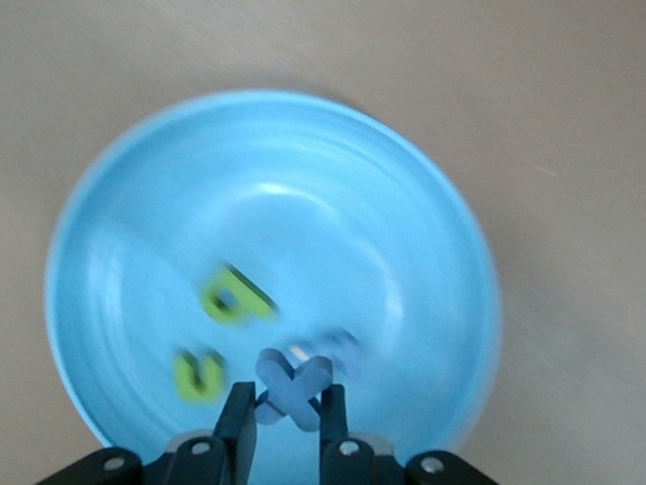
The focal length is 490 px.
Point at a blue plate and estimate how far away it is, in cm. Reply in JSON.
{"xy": [253, 221], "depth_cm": 22.7}
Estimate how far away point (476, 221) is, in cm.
22.8
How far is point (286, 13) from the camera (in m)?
0.214
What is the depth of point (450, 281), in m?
0.219
